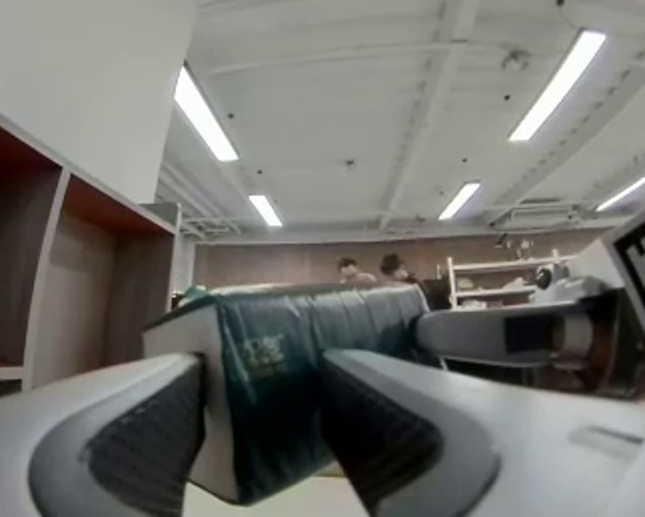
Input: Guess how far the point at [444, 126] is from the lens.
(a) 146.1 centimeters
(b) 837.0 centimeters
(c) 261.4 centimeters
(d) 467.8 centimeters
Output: c
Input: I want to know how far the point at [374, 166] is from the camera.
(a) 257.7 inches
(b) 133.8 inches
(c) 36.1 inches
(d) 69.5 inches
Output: b
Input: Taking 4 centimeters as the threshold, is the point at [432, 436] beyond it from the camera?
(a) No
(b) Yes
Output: b
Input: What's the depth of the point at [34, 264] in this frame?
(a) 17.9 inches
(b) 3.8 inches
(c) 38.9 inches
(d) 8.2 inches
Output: d
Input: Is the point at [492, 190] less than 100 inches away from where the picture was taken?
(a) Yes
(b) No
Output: b
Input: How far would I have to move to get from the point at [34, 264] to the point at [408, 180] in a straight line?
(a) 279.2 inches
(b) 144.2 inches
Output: b
